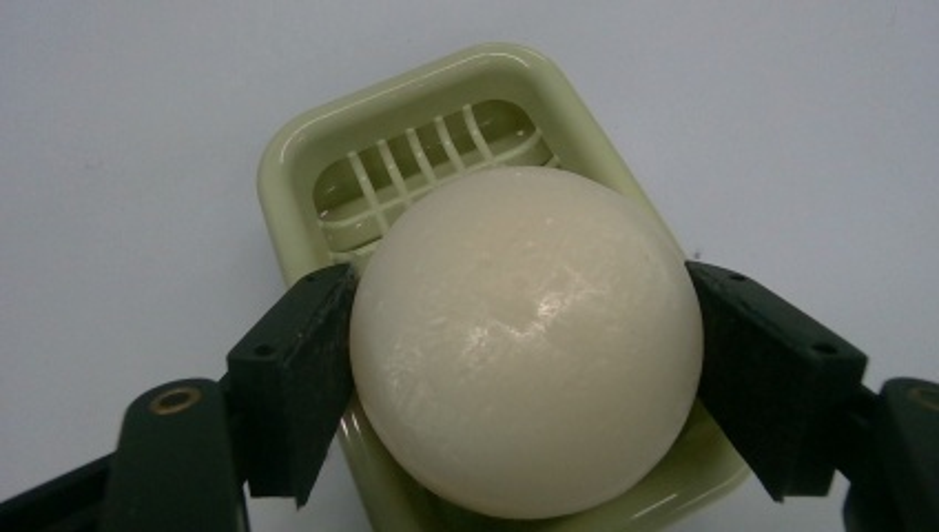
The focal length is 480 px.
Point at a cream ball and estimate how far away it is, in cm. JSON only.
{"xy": [525, 331], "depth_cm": 7.4}
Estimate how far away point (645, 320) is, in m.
0.077
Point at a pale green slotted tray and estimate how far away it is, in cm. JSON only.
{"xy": [483, 109], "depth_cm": 13.8}
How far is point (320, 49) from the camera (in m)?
0.173
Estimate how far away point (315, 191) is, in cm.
12.9
